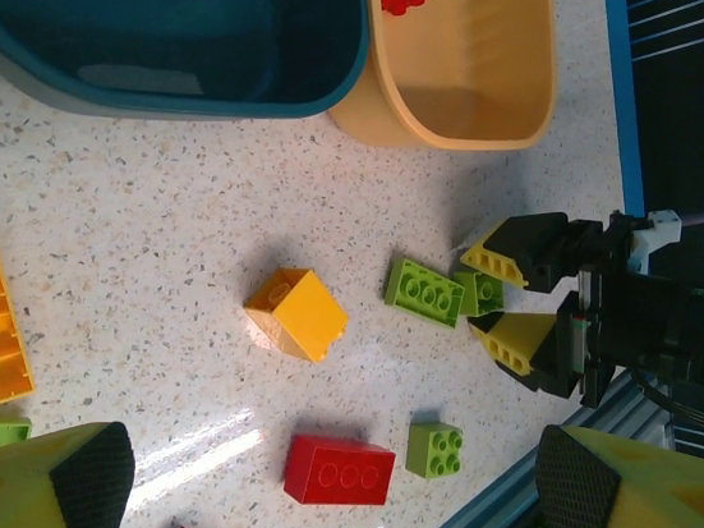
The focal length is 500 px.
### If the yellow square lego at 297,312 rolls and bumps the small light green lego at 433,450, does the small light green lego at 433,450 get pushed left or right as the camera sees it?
Right.

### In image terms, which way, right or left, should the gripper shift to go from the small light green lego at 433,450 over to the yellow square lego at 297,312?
Left.

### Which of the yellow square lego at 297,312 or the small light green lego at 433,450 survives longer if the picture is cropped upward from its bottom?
The yellow square lego.

